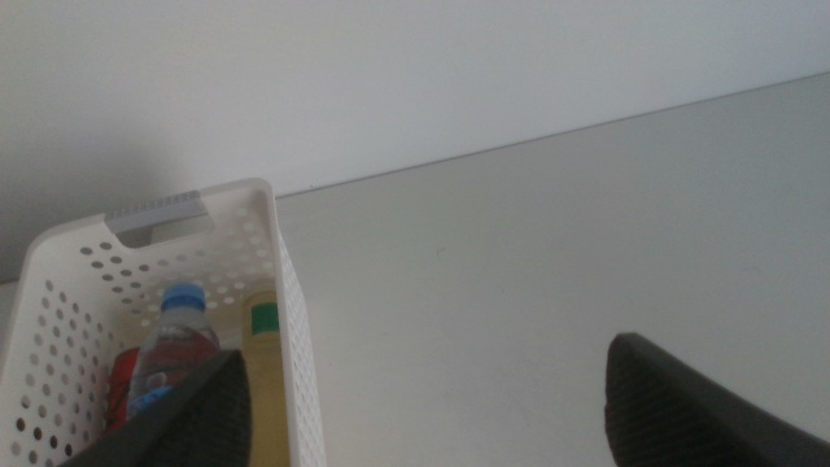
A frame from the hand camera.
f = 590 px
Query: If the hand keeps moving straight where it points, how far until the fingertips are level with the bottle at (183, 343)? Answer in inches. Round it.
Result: 11in
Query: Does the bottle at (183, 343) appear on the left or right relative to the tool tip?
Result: Left
